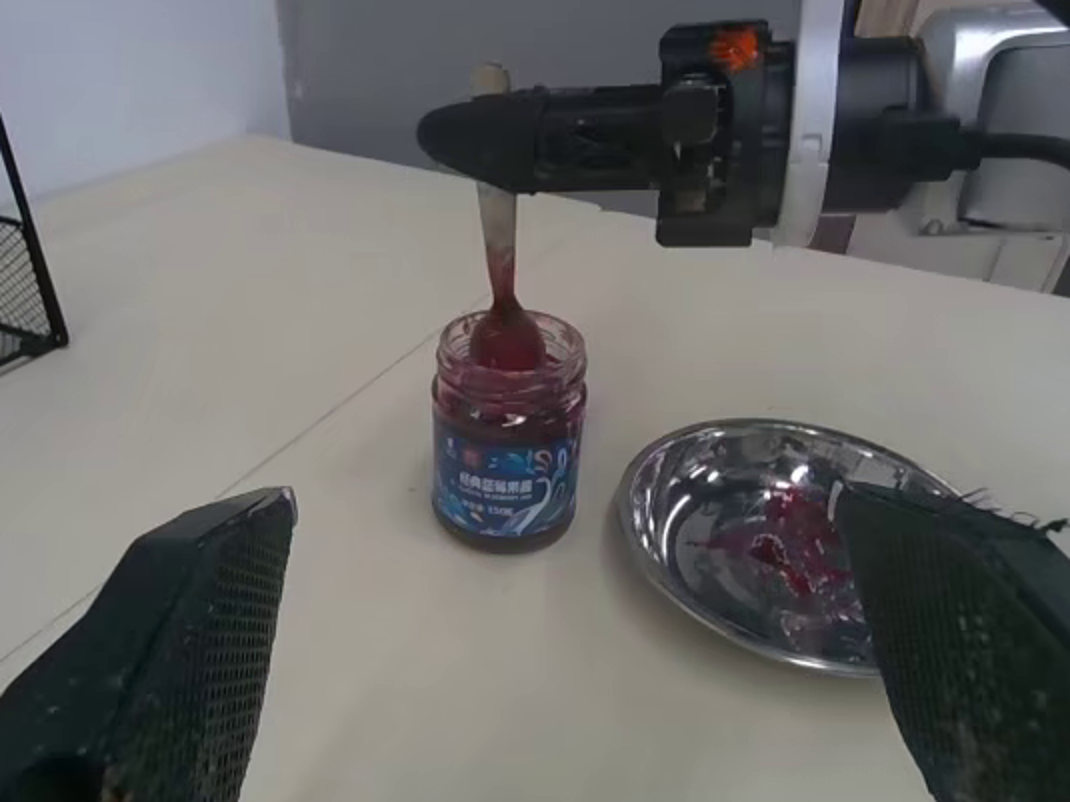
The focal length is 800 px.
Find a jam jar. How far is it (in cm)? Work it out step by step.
Pixel: (509, 427)
Edges: (434, 431), (580, 431)
Apparent size = 580 − 434 = 146 px
True size ≈ 5.2 cm
Depth = focal length × true size ÷ apparent size = 800 × 5.2 ÷ 146 = 28.5 cm
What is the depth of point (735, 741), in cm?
24.0
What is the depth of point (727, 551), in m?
0.305
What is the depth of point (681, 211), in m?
0.226
